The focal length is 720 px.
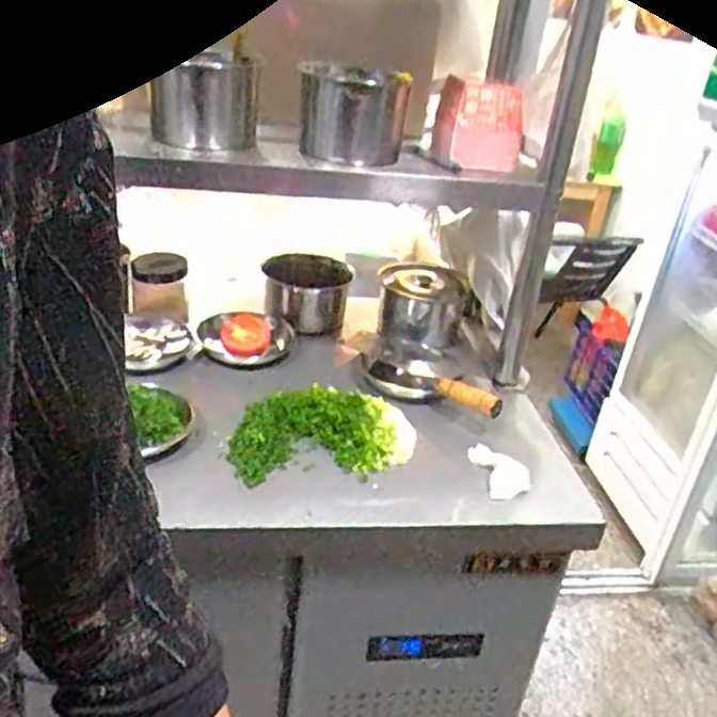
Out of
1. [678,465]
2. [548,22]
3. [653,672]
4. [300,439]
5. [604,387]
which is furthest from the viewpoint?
[604,387]

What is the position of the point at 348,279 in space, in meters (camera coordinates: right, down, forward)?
(-0.016, -0.128, 1.161)

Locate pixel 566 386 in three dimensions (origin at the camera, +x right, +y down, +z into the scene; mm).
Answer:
(758, 103, 2627)

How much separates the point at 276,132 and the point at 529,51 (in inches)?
15.80

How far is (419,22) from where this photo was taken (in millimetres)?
1142

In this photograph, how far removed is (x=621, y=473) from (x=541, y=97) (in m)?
1.49

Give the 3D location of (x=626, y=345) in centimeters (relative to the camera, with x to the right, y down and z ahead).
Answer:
(86.2, -4.3, 231.0)

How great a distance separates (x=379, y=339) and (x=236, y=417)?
9.61 inches

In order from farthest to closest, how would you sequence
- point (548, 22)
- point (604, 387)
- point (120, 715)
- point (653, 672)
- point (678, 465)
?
point (604, 387)
point (678, 465)
point (653, 672)
point (548, 22)
point (120, 715)

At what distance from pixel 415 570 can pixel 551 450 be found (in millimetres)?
248

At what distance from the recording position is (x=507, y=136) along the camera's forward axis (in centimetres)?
96.3

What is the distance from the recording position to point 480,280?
111.4 cm

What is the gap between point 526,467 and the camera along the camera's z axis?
88.4 cm

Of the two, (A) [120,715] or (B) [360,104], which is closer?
(A) [120,715]

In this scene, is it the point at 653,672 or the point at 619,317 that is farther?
the point at 619,317

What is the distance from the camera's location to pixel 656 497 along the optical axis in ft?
6.39

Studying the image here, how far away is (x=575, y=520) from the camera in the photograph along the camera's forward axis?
805 millimetres

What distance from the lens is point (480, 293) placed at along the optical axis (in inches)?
44.21

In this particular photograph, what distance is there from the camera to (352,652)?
88.7cm

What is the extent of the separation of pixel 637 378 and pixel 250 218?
124.0 centimetres

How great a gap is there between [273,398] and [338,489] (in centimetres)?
17.0

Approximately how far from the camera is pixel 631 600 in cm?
172.8
